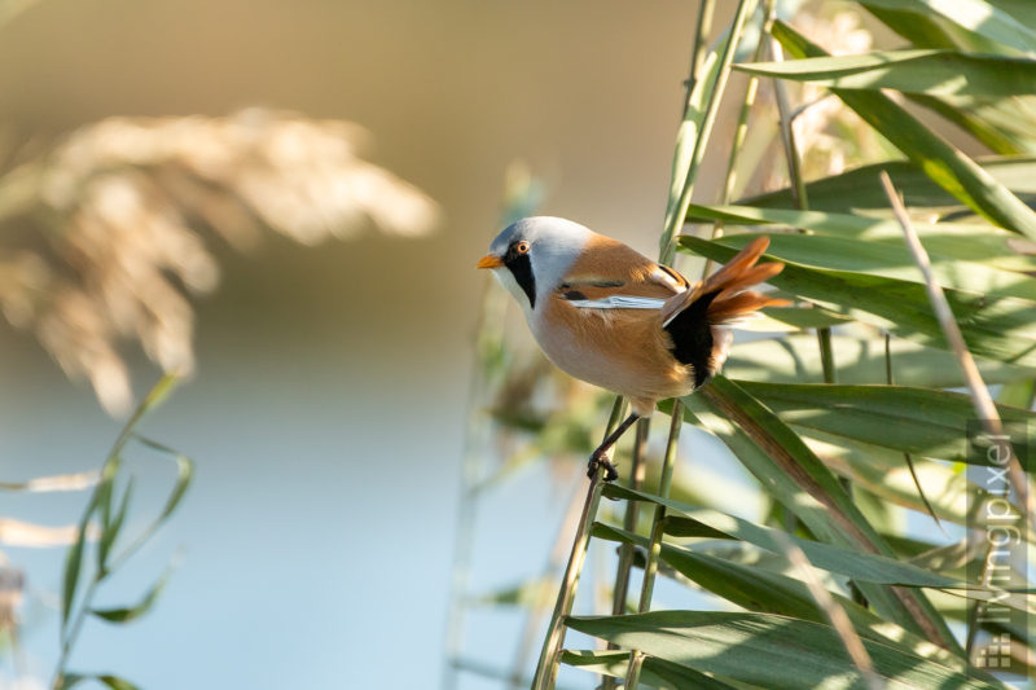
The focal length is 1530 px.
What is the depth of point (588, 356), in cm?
57.8
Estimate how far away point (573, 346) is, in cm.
58.4
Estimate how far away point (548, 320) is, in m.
0.602
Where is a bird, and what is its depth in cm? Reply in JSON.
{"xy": [624, 312], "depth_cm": 57.6}
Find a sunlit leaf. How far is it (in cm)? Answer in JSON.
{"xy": [765, 650], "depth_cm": 47.4}
